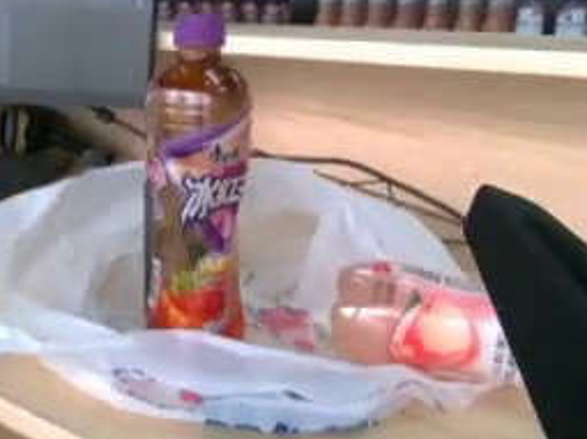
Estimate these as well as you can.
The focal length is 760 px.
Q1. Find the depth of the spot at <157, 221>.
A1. approximately 43.4 centimeters

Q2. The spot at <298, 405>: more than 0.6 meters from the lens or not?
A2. nope

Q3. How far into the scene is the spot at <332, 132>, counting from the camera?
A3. approximately 79.6 centimeters

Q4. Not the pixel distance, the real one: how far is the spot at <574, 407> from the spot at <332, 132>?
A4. approximately 70.0 centimeters

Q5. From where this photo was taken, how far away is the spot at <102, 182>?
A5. approximately 55.1 centimeters

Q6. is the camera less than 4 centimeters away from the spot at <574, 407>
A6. nope

